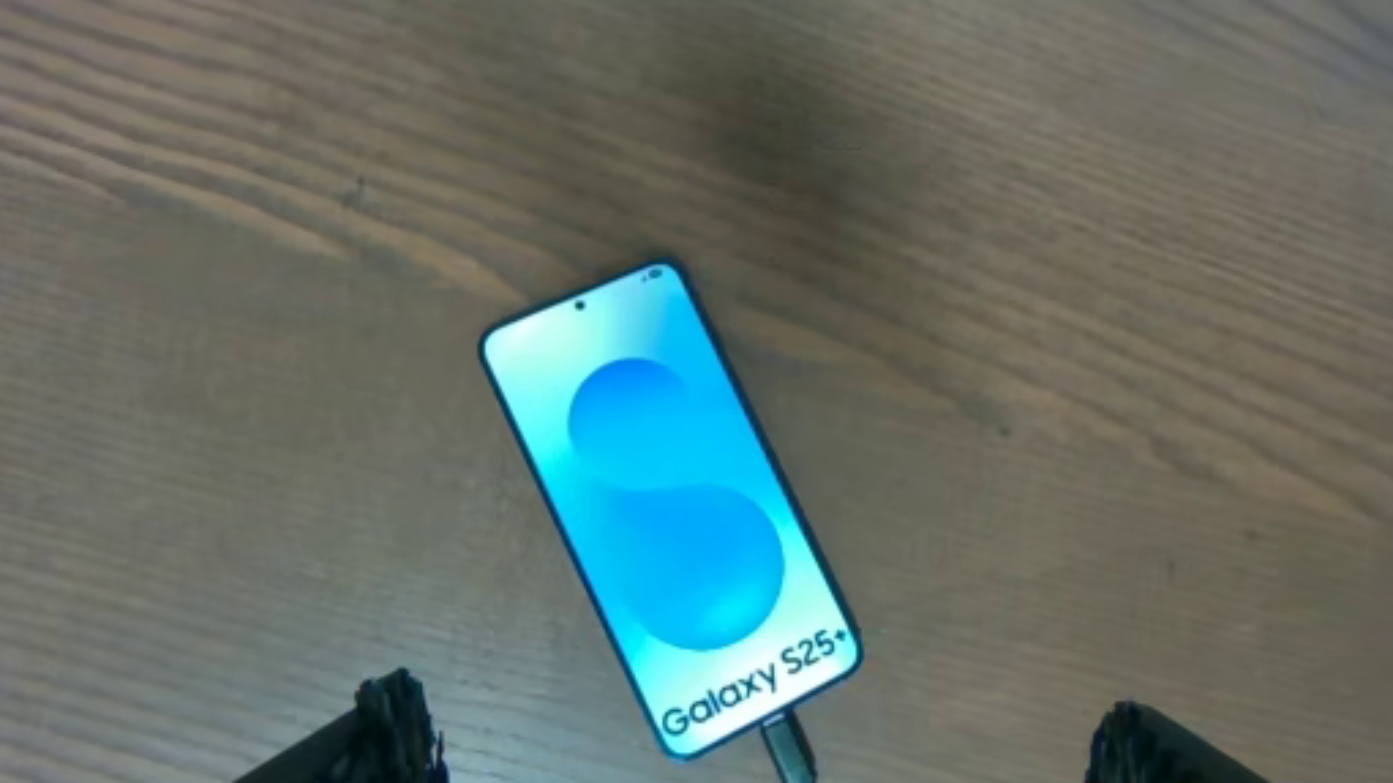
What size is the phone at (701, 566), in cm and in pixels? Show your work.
Real span ≈ 15.6 cm
Edge pixels: (574, 296), (771, 713)
Span in pixels = √((771 − 574)² + (713 − 296)²) = 461 px
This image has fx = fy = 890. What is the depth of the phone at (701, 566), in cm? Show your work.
Depth = focal length × real span ÷ span in pixels = 890 × 15.6 ÷ 461 = 30.1 cm
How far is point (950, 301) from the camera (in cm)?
34.0
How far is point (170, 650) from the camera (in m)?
0.274
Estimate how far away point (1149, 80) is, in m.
0.373
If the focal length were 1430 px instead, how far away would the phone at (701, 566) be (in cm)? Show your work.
Depth = focal length × real span ÷ span in pixels = 1430 × 15.6 ÷ 461 = 48.4 cm
